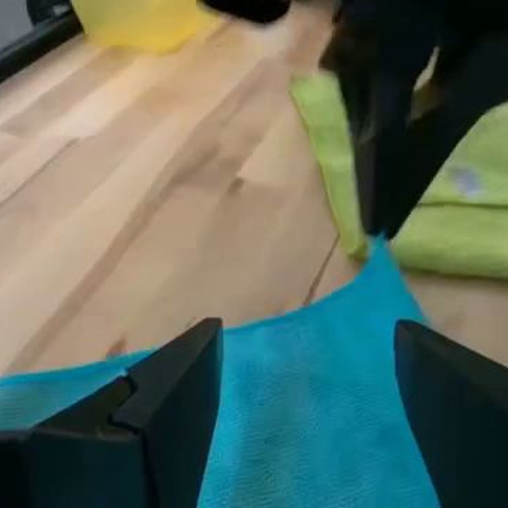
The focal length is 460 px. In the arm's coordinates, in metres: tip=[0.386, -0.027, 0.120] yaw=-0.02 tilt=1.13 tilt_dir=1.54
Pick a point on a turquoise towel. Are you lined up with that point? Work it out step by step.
Turquoise towel: pixel (306, 409)
Going straight down, the gripper lands at: (285, 495)
Gap right in the image ≈ 0.010 m
Gap up in the image ≈ 0.037 m
Image right, in the arm's axes = (cos(yaw), sin(yaw)) = (cos(-0.02), sin(-0.02)) = (1.000, -0.020)
Image up, in the arm's axes = (-sin(yaw), cos(yaw)) = (0.020, 1.000)
Move = gap right × image right + gap up × image up = 0.010 × (1.000, -0.020) + 0.037 × (0.020, 1.000) = (0.011, 0.037) m
Target = tip + move = (0.386, -0.027) + (0.011, 0.037) = (0.397, 0.010) m
Length of the move = √(0.011² + 0.037²) = 0.039 m
Lined up (within 0.02 m)? 0.039 ≥ 0.02, so no
